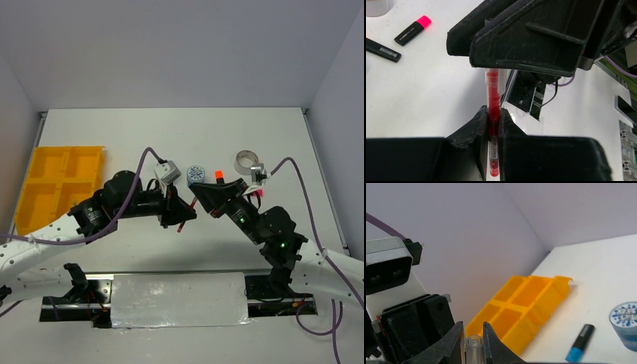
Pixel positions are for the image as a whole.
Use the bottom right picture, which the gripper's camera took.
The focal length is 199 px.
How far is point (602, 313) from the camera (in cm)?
47.3
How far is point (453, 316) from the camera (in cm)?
80.3
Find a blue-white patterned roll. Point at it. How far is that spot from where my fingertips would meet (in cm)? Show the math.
Where the fingertips would meet: at (472, 328), depth: about 14.9 cm
Blue-white patterned roll: at (628, 319), depth: about 34.2 cm
Forward = object depth - fingertip depth = 34.2 - 14.9 = 19.3 cm
Right of the fingertips: about 26.5 cm
Down from the fingertips: about 1.0 cm
Straight-line distance = sqrt(forward^2 + right^2 + down^2) = sqrt(19.3^2 + 26.5^2 + 1.0^2) = 32.8 cm
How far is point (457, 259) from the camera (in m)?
0.784
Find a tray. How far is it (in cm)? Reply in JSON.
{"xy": [516, 312], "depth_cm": 59.8}
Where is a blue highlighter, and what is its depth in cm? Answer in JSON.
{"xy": [579, 343], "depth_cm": 44.2}
